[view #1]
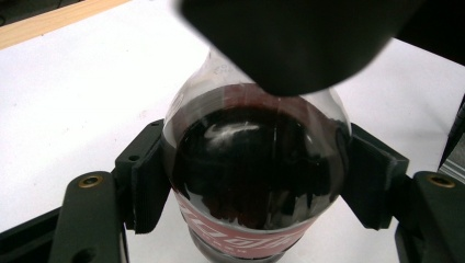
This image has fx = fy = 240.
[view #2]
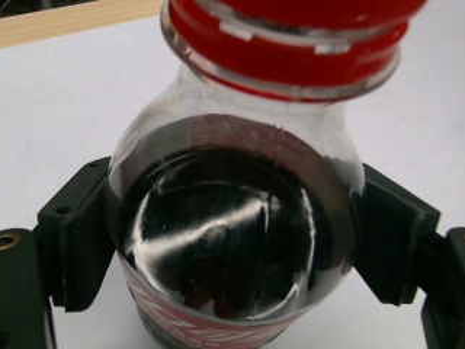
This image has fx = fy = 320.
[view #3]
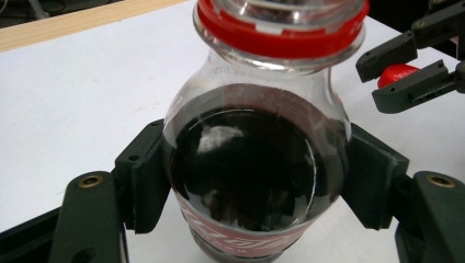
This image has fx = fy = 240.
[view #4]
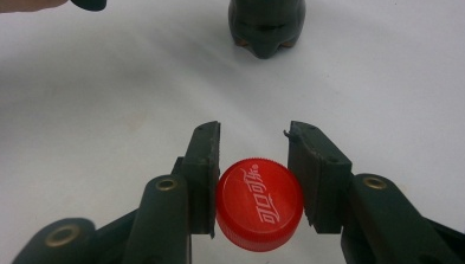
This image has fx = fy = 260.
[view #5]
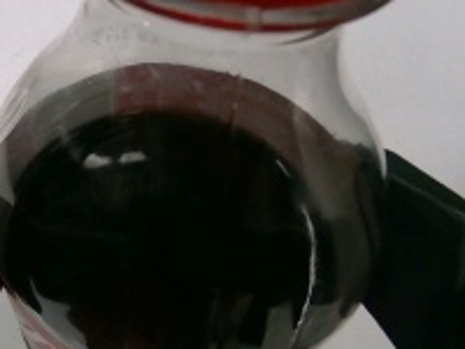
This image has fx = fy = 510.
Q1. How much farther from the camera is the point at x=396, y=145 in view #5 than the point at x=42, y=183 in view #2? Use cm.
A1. 9.4 cm

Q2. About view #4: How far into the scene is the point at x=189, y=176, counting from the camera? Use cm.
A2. 6.8 cm

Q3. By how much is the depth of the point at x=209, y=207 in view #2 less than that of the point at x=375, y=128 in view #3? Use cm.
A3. 20.9 cm

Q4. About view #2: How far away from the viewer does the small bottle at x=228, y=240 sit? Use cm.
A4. 7.0 cm

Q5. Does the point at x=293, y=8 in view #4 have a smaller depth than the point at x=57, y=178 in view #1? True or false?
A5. true

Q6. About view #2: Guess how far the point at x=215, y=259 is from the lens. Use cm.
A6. 7.0 cm

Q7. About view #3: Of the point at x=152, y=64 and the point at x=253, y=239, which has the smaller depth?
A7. the point at x=253, y=239

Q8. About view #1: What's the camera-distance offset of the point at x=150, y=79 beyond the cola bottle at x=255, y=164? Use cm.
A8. 22.6 cm

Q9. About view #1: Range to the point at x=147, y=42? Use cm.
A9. 33.8 cm

